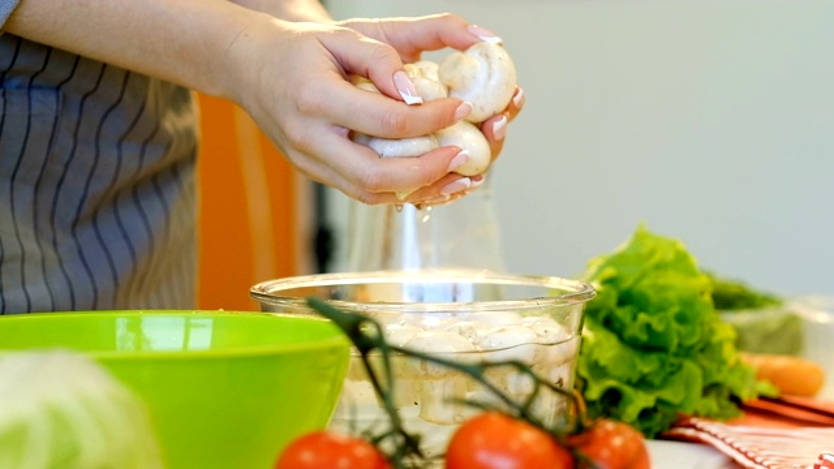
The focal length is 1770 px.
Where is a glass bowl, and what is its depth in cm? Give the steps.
Location: (448, 335)
Opposite edges: (261, 306), (576, 345)
Apparent size = sqrt((576 - 261)^2 + (345 - 306)^2) = 317 px
Actual size: about 18.9 cm
Depth = focal length * actual size / apparent size = 1770 * 18.9 / 317 = 105.5 cm
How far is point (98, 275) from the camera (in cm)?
131.5
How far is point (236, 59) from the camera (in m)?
1.105
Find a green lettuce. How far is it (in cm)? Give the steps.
Location: (658, 339)
Opposite edges: (619, 248), (690, 414)
Apparent size = sqrt((690 - 619)^2 + (414 - 248)^2) = 181 px
Actual size: about 13.8 cm
Depth = focal length * actual size / apparent size = 1770 * 13.8 / 181 = 135.0 cm
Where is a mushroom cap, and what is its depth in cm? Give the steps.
Location: (399, 145)
Opposite edges: (353, 140), (438, 146)
Apparent size = sqrt((438 - 353)^2 + (146 - 140)^2) = 85 px
Actual size: about 5.3 cm
Depth = focal length * actual size / apparent size = 1770 * 5.3 / 85 = 110.4 cm
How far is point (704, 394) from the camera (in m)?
1.378
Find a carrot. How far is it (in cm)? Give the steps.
Location: (787, 373)
Opposite edges: (742, 357), (822, 383)
Apparent size = sqrt((822 - 742)^2 + (383 - 357)^2) = 84 px
Actual size: about 7.2 cm
Depth = focal length * actual size / apparent size = 1770 * 7.2 / 84 = 151.7 cm
